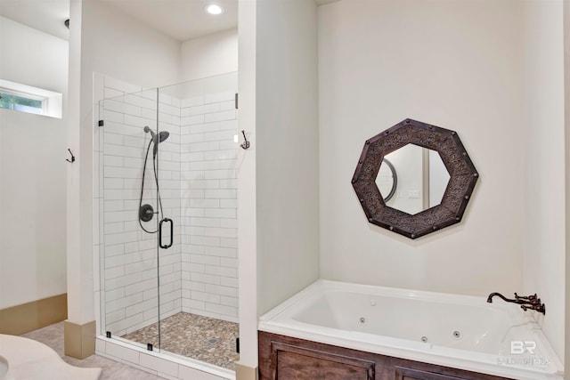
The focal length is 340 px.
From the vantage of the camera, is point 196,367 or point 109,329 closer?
point 196,367

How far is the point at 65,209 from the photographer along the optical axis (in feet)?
10.7

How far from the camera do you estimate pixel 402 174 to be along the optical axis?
8.12ft

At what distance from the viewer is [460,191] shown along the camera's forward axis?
7.57 feet

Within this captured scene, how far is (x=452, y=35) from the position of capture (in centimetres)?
235

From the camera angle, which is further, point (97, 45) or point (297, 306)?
point (97, 45)

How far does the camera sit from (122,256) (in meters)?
2.74

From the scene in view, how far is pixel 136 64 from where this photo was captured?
9.89ft

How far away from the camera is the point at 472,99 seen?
7.57 ft

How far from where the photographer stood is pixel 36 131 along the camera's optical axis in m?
3.02

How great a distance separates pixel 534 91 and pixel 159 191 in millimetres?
2630

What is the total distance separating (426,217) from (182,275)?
1991mm

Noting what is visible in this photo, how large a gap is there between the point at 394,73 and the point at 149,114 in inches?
76.9

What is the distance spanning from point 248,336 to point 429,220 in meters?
1.46

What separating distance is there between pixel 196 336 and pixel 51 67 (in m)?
2.82

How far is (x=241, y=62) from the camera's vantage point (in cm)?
196

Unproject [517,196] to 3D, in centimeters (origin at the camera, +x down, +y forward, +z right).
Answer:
(4, 219, 150)

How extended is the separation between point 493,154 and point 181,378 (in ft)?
8.27

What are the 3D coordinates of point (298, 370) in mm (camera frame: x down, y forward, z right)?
(965, 1808, 74)

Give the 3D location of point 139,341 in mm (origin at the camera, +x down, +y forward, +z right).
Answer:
(1134, 2537, -1091)
